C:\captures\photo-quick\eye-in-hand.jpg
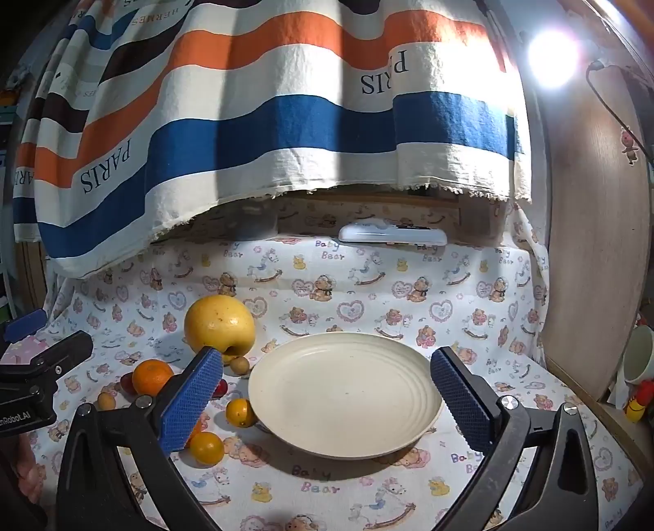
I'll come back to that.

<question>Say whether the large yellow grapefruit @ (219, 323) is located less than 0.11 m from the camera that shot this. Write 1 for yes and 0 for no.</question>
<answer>0</answer>
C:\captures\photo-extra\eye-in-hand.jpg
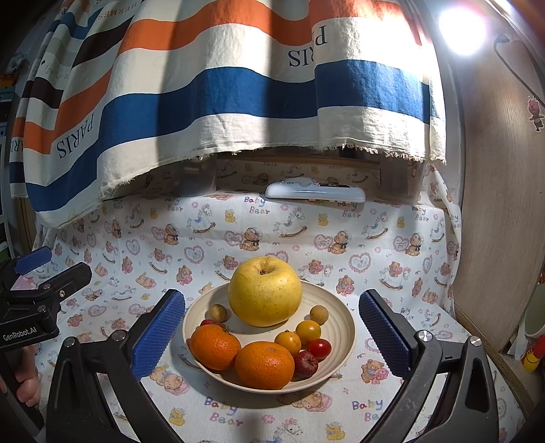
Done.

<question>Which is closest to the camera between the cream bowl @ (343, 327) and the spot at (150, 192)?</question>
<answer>The cream bowl @ (343, 327) is nearer.</answer>
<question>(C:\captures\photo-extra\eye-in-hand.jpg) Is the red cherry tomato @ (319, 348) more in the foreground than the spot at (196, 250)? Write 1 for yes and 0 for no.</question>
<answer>1</answer>
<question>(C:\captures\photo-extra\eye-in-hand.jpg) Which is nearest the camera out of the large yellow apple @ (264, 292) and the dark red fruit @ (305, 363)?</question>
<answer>The dark red fruit, it seems.</answer>
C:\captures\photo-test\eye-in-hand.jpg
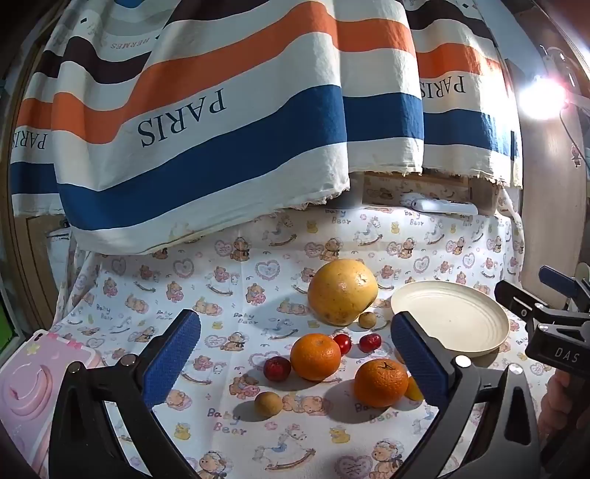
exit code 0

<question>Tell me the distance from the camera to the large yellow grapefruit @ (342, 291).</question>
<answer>Around 0.252 m.</answer>
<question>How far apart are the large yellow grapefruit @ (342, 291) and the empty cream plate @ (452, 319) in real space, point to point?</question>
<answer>Just about 0.187 m.</answer>
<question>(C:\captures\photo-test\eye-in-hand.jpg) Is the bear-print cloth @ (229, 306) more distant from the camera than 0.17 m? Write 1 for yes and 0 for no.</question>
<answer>1</answer>
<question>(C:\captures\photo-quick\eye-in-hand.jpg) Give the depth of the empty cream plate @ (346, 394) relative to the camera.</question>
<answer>Approximately 0.238 m.</answer>
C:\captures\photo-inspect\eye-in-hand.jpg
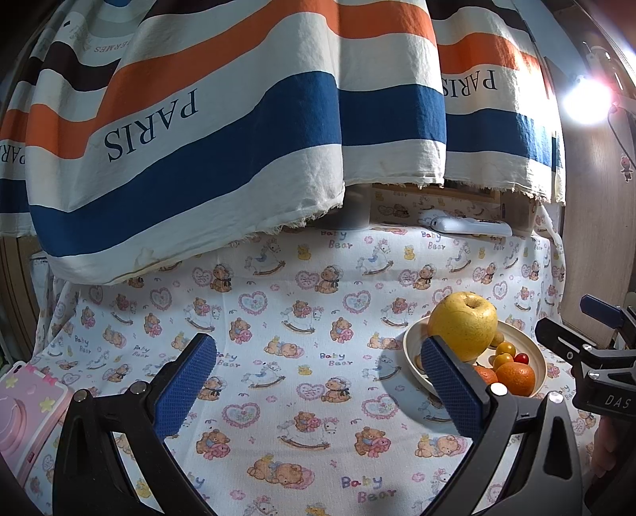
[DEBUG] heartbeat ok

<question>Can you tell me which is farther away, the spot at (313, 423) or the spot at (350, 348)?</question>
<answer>The spot at (350, 348).</answer>
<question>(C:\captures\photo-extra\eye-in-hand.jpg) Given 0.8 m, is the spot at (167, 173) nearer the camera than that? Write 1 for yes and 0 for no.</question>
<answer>1</answer>
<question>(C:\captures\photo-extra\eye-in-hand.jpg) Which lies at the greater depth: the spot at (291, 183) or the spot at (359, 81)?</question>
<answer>My answer is the spot at (291, 183).</answer>
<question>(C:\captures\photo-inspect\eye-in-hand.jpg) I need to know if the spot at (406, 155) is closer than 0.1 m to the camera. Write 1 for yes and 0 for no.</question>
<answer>0</answer>
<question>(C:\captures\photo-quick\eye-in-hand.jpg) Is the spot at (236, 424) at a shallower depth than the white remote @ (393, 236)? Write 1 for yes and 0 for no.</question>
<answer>1</answer>
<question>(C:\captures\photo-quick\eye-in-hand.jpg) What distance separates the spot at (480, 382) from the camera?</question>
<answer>Depth: 0.070 m.</answer>
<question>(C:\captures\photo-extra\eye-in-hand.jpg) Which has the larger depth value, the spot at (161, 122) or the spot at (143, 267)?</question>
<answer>I'd go with the spot at (143, 267).</answer>
